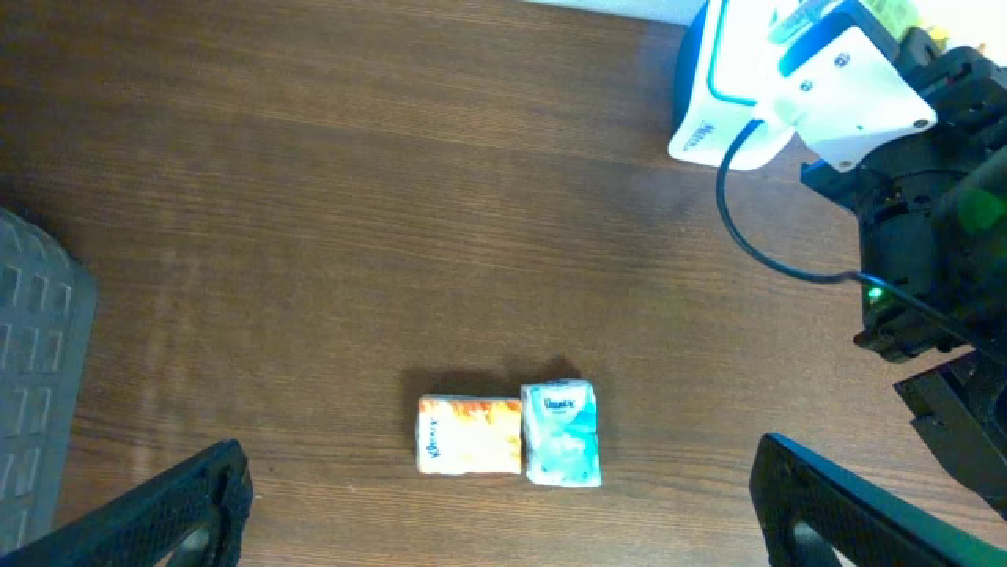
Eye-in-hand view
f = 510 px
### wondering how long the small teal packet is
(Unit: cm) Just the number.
7.3

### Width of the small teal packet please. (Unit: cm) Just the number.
5.1

